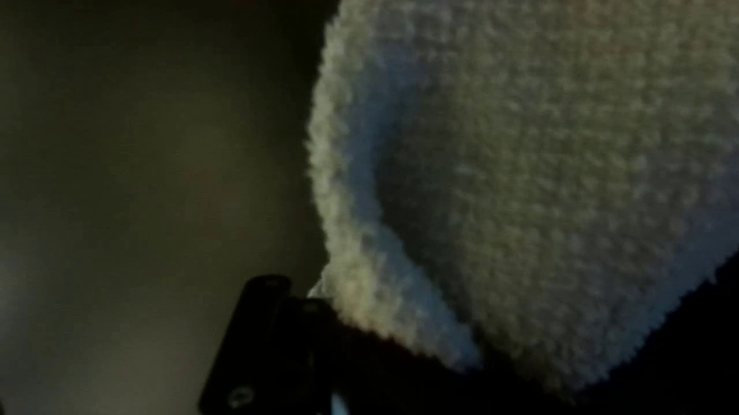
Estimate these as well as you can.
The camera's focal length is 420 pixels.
Camera distance of point (188, 336)? I need it in centimetres.
Answer: Depth: 23 centimetres.
I'd like the distance from the camera to point (232, 140). I need it in centimetres.
Answer: That's 17 centimetres.
What's the camera's distance to point (37, 79)? I need it in centimetres.
Answer: The camera is 17 centimetres from point (37, 79).
distance point (196, 246) and point (265, 87)
I need it in centimetres.
Answer: Best guess: 9 centimetres.
Find the depth of point (265, 87). I need it in centimetres.
Answer: It's roughly 15 centimetres from the lens.
I'm trying to tell which is farther from the camera, point (48, 48) or point (196, 246).
Answer: That's point (196, 246).
Depth to point (4, 244), please. I need it in centimetres.
Answer: Roughly 22 centimetres from the viewpoint.
